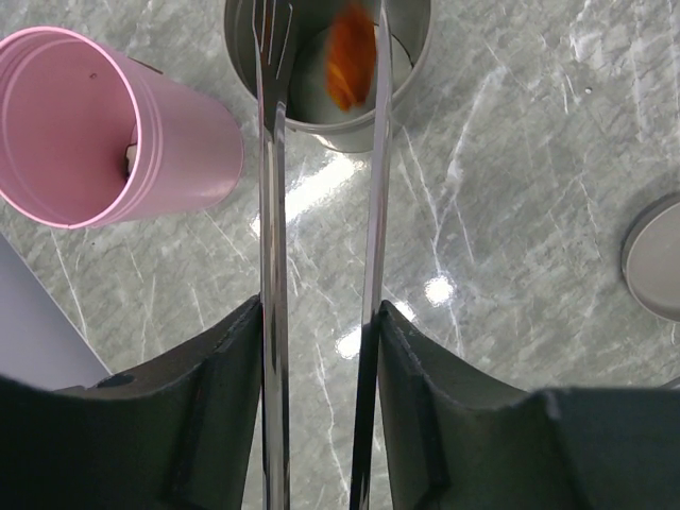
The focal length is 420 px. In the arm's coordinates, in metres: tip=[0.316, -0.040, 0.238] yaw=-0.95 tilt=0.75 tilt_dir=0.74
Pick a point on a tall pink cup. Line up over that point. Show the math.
Tall pink cup: pixel (79, 101)
Where the gripper would land: (363, 243)
Error right in the image ≈ -0.195 m
Error up in the image ≈ 0.107 m
Image right, in the arm's axes = (cos(yaw), sin(yaw)) = (cos(-0.95), sin(-0.95)) = (0.582, -0.813)
Image up, in the arm's axes = (-sin(yaw), cos(yaw)) = (0.813, 0.582)
Move = error right × image right + error up × image up = -0.195 × (0.582, -0.813) + 0.107 × (0.813, 0.582) = (-0.026, 0.221) m
New position = tip + move = (0.316, -0.040) + (-0.026, 0.221) = (0.290, 0.181) m
Length of the move = √((-0.026)² + 0.221²) = 0.223 m
Lined up already (within 0.02 m)? 0.223 ≥ 0.02, so no
